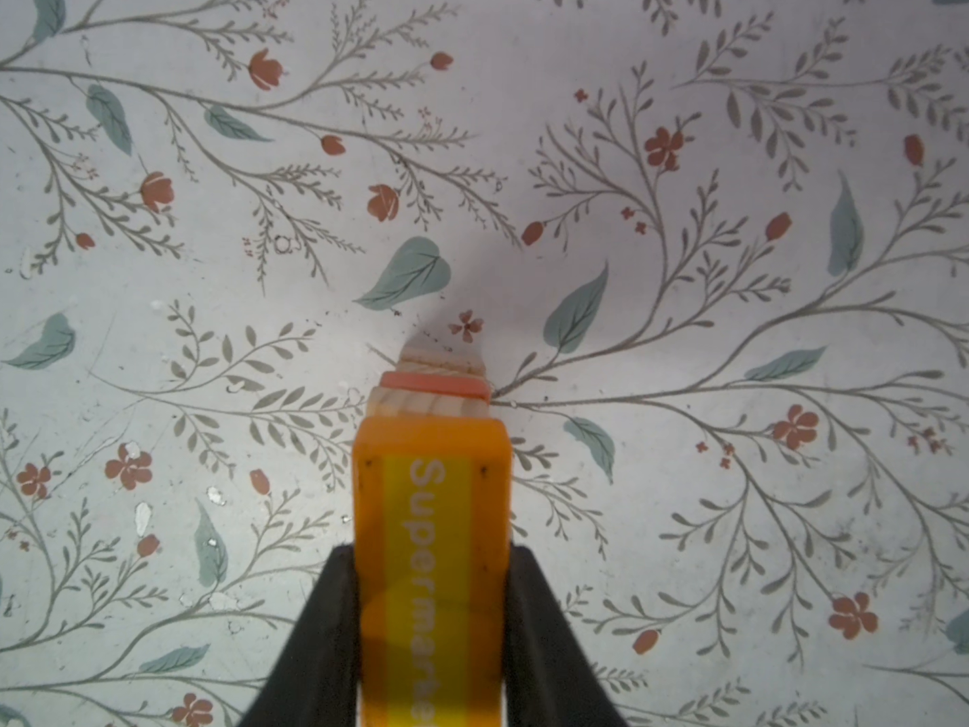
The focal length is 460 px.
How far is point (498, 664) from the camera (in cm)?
8.2
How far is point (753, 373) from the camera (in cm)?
16.4
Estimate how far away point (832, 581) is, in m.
0.17
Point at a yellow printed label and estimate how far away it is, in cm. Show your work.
Pixel: (426, 484)
Edge pixels: (385, 594), (469, 594)
Size in the image = 469 - 385 = 84 px
Real size ≈ 1.5 cm
Distance from the camera = focal length × real size / size in the image = 460 × 1.5 / 84 = 8.2 cm
